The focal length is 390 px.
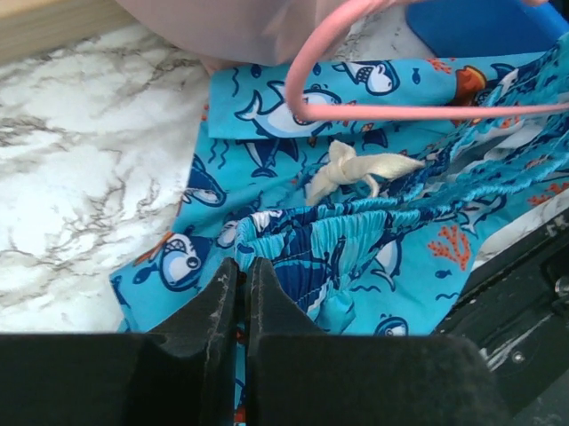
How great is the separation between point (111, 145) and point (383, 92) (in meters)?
0.231

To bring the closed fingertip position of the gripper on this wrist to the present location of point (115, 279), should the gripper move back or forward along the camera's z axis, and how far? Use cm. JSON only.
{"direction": "forward", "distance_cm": 12.5}

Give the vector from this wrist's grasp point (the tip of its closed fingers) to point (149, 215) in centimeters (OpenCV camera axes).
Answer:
(-10.0, -1.9, 17.1)

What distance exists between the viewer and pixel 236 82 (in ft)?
1.027

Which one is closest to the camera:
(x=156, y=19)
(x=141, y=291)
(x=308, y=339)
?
(x=308, y=339)

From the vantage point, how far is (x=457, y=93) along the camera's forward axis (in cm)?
32.2

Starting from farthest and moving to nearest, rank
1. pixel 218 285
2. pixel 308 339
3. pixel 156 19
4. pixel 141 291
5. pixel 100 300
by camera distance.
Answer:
pixel 100 300
pixel 141 291
pixel 156 19
pixel 218 285
pixel 308 339

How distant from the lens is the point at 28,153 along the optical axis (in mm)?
298

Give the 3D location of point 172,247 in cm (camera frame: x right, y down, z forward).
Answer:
(-8.2, 2.5, 27.8)

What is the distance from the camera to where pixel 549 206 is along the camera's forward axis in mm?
455

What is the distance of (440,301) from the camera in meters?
0.347

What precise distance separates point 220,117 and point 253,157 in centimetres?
4.4

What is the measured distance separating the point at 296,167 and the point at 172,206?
11.2 cm

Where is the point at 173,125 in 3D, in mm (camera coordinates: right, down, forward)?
(-98, -77, 336)

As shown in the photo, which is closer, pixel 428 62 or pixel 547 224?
pixel 428 62

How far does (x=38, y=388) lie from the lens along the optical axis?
3.0 centimetres

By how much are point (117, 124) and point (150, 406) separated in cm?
32.8

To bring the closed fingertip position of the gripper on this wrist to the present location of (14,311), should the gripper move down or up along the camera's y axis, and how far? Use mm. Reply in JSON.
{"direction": "down", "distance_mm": 55}

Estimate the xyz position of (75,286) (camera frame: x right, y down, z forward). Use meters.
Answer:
(-0.166, 0.058, 0.295)

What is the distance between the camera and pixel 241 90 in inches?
12.32

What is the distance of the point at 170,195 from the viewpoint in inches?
12.87

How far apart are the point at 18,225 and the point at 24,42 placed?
14.4 cm

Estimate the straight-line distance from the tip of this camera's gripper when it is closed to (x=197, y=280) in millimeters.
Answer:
140

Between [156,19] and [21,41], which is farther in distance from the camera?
[21,41]

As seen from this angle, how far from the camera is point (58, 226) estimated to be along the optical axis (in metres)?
0.297

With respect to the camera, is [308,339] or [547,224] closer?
[308,339]

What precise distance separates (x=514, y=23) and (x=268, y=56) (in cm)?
22.7
